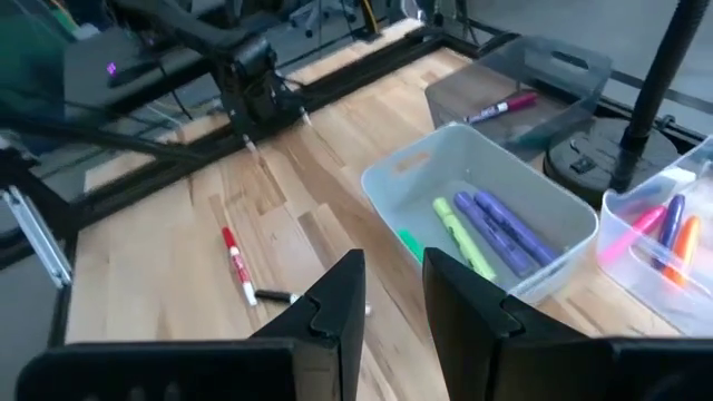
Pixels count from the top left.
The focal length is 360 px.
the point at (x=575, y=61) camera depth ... 46.3 centimetres
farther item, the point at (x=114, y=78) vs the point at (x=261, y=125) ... The point at (x=114, y=78)
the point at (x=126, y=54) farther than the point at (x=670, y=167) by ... 55.4 centimetres
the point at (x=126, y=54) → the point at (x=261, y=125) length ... 53.6 centimetres
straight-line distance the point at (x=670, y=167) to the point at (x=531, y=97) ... 22.4 centimetres
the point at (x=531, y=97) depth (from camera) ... 51.7 centimetres
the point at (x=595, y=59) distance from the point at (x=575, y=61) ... 3.0 centimetres
